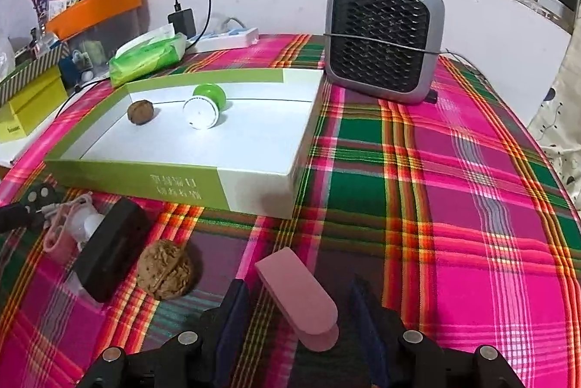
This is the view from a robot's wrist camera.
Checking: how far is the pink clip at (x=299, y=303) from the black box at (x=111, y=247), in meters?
approx. 0.10 m
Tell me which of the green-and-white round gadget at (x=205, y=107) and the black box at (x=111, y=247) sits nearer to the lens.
the black box
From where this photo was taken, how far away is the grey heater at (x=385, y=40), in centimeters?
approx. 19 cm
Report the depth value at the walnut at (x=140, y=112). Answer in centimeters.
approx. 22 cm
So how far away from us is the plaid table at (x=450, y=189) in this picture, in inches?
approx. 7 in
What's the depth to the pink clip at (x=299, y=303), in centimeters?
approx. 10 cm
